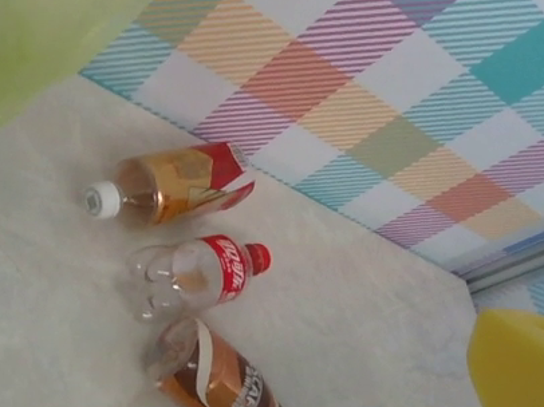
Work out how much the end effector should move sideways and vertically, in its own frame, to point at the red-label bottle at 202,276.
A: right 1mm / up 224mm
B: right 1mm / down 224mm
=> B
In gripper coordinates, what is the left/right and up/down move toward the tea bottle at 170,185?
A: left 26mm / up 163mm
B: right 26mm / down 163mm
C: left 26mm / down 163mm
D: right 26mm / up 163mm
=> C
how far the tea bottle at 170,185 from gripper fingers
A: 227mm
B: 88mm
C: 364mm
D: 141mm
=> C
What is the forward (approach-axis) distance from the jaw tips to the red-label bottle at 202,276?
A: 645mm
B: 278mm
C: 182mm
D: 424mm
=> B
